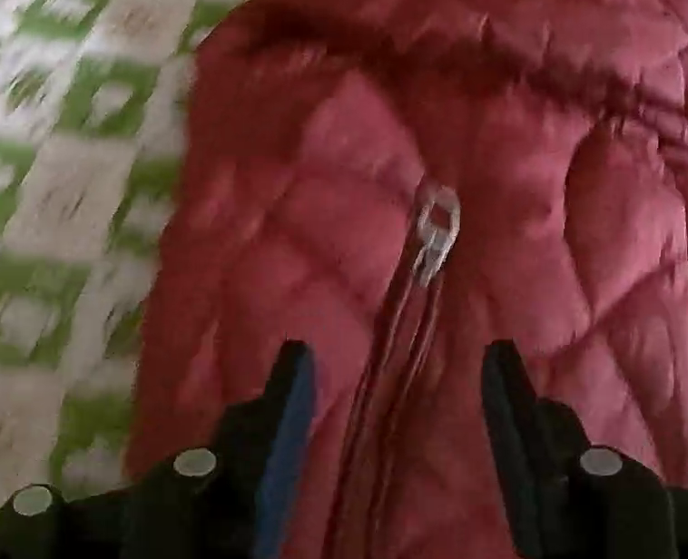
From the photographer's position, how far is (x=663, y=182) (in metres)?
0.246

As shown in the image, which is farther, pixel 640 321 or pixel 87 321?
pixel 640 321

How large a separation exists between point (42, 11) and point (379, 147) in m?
0.176

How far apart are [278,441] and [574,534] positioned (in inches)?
1.87

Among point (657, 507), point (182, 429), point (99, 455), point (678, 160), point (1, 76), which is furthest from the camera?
point (678, 160)

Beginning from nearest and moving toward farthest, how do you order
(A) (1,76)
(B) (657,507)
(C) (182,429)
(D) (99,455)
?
(B) (657,507) < (C) (182,429) < (D) (99,455) < (A) (1,76)

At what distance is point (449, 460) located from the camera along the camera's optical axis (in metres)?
0.171

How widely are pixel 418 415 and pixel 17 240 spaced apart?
0.157 meters

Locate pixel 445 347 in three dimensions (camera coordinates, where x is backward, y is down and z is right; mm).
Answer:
(-185, 23, 34)

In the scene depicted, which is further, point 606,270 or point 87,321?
point 606,270

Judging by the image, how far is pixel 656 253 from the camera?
0.227m

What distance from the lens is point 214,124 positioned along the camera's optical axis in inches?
7.62

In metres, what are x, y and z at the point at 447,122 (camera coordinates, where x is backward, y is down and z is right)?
(-0.215, -0.063, 0.041)

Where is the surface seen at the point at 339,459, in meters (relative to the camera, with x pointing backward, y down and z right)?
(-0.160, 0.054, -0.002)

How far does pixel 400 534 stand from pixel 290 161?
4.97 inches

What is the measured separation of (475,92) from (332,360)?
0.425 feet

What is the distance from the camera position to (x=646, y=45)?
221mm

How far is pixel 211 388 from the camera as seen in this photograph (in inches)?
6.04

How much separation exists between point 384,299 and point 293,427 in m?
0.094

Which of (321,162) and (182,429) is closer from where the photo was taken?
(182,429)

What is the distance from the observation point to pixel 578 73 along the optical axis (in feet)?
0.710

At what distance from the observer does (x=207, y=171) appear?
183 mm

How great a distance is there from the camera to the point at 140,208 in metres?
0.205
